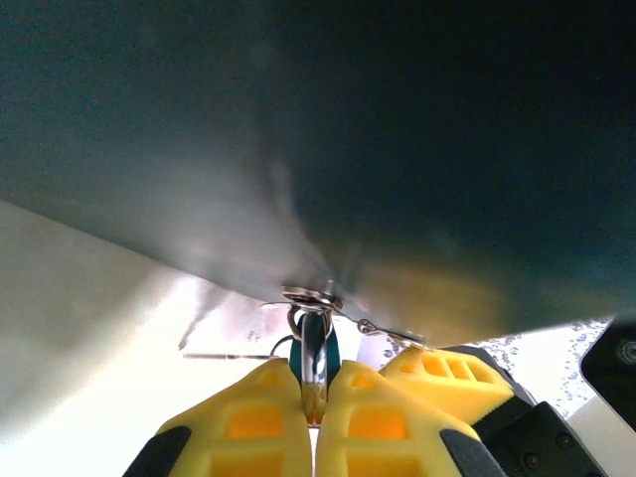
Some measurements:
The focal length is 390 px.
I'd like the distance from the camera to pixel 191,460.

5.5 centimetres

Looking at this photo, what's the depth of pixel 330,420?

6.6 centimetres

Assess if pixel 523,356 is at a larger distance from the camera than pixel 72,391. Write 1 for yes and 0 for no.

1

Using depth, how far is pixel 72,391 from pixel 378,352?

61.1 centimetres

